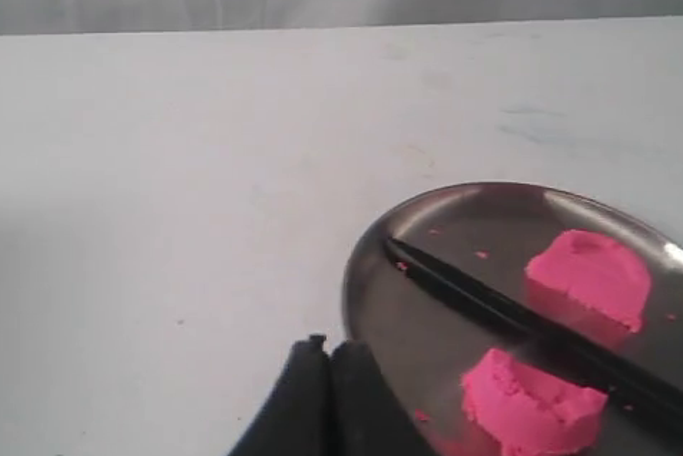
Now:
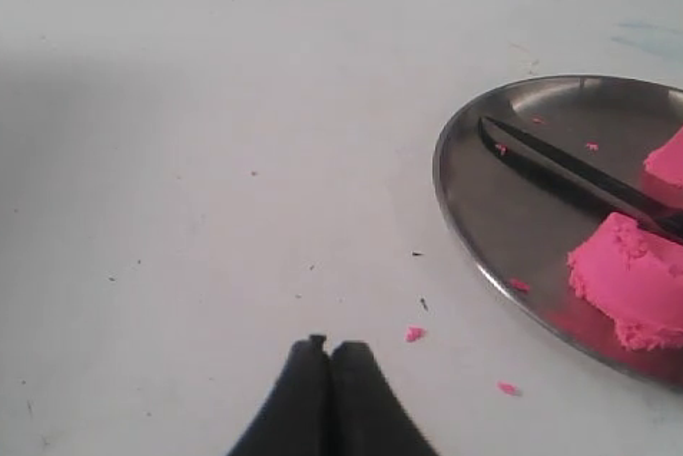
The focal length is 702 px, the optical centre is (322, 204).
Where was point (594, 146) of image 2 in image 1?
[484, 255]
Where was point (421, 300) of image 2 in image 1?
hidden
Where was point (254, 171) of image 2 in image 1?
[180, 321]
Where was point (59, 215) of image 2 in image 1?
[1, 398]
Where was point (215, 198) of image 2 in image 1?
[146, 358]
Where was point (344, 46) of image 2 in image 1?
[257, 164]
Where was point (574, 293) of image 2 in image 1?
[467, 417]
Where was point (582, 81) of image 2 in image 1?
[471, 188]
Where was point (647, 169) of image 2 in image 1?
[529, 275]
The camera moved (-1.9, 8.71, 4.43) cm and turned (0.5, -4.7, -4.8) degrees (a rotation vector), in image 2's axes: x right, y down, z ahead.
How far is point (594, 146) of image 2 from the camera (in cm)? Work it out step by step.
Same point in image 1: (484, 255)
Lens distortion: small
Without the rotation = (484, 255) rotated by (-0.5, 4.7, 4.8) degrees = (541, 279)
Parallax in y = 279 - 146 = 133 px
Pixels from centre = 279 - 204 = 75 px
Depth = (focal length · move down - pixels from centre · move ahead) / parallax = (702 · 8.71 - 75 · 4.43) / 133 = (6114.42 - 332.25) / 133 = 5782.17 / 133 = 43.5 cm
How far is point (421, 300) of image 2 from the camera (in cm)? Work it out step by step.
Same point in image 1: hidden, so can't triangulate
Depth by eye ≈ 32.4 cm
